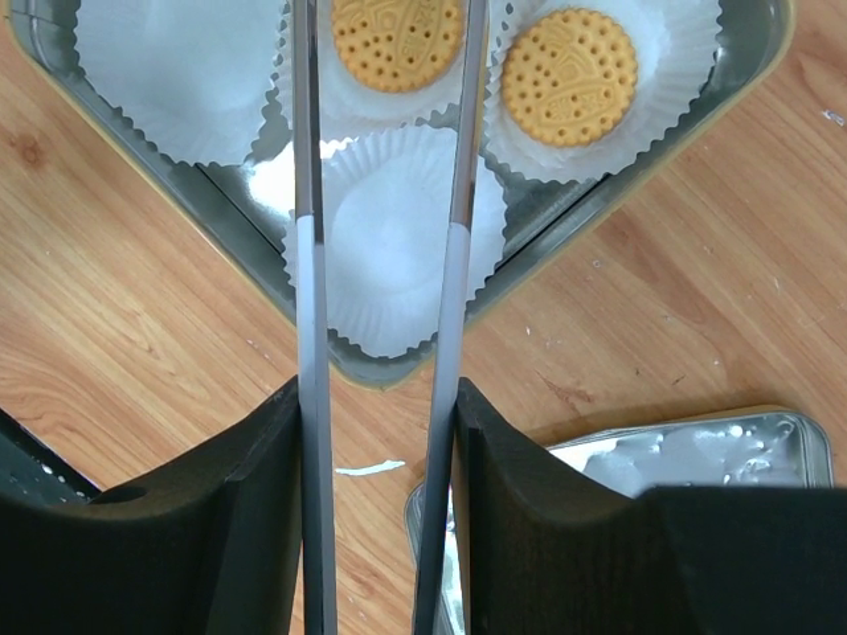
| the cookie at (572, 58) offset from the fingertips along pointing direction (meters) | 0.123 |
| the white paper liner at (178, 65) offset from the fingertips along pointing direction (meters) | 0.134 |
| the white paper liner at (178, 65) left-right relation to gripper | left |
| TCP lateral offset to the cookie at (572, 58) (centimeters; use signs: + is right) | 6.6 |
